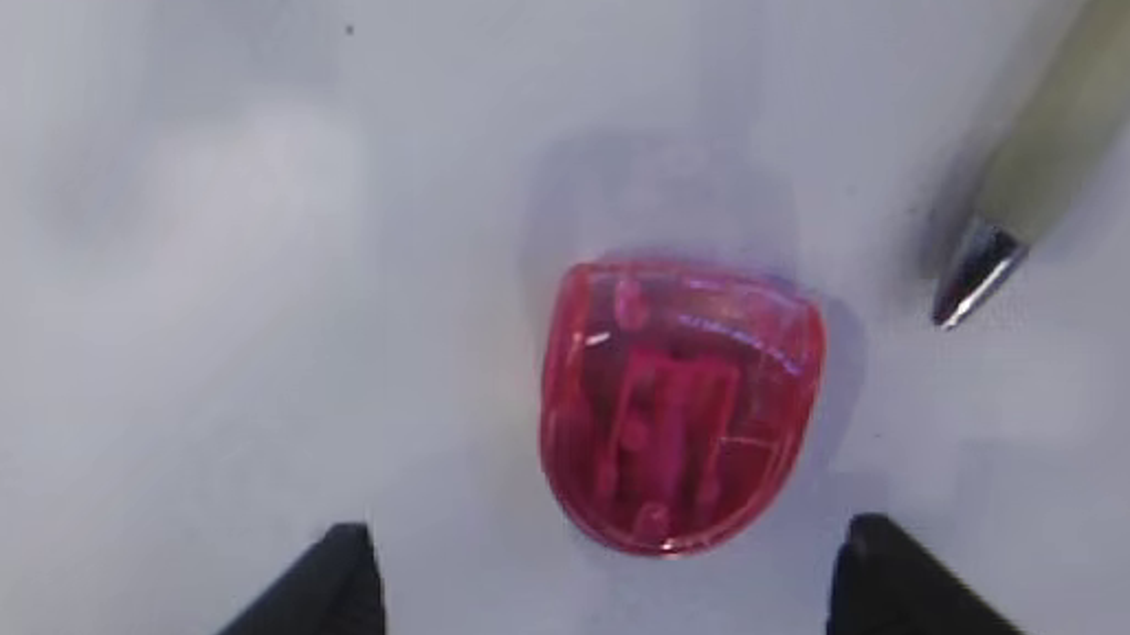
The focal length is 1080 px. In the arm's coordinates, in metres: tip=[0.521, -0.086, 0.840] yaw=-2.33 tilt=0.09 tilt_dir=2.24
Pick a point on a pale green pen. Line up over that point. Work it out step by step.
Pale green pen: pixel (1047, 148)
Where the gripper would land: (600, 414)
Offset right in the image ≈ 0.058 m
Offset up in the image ≈ 0.033 m
Image right, in the arm's axes = (cos(yaw), sin(yaw)) = (cos(-2.33), sin(-2.33)) = (-0.688, -0.725)
Image up, in the arm's axes = (-sin(yaw), cos(yaw)) = (0.725, -0.688)
Move = offset right × image right + offset up × image up = 0.058 × (-0.688, -0.725) + 0.033 × (0.725, -0.688) = (-0.016, -0.065) m
Goal = tip + move = (0.521, -0.086) + (-0.016, -0.065) = (0.505, -0.151) m
Length of the move = √((-0.016)² + (-0.065)²) = 0.067 m
Lined up to begin with (within 0.02 m)? 0.067 ≥ 0.02, so no
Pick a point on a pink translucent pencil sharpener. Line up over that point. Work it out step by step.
Pink translucent pencil sharpener: pixel (680, 405)
Where the gripper would land: (600, 414)
Offset right in the image ≈ 0.011 m
Offset up in the image ≈ 0.001 m
Image right, in the arm's axes = (cos(yaw), sin(yaw)) = (cos(-2.33), sin(-2.33)) = (-0.688, -0.725)
Image up, in the arm's axes = (-sin(yaw), cos(yaw)) = (0.725, -0.688)
Move = offset right × image right + offset up × image up = 0.011 × (-0.688, -0.725) + 0.001 × (0.725, -0.688) = (-0.007, -0.009) m
Goal = tip + move = (0.521, -0.086) + (-0.007, -0.009) = (0.514, -0.095) m
Length of the move = √((-0.007)² + (-0.009)²) = 0.011 m
Lined up to begin with (within 0.02 m)? 0.011 < 0.02, so yes
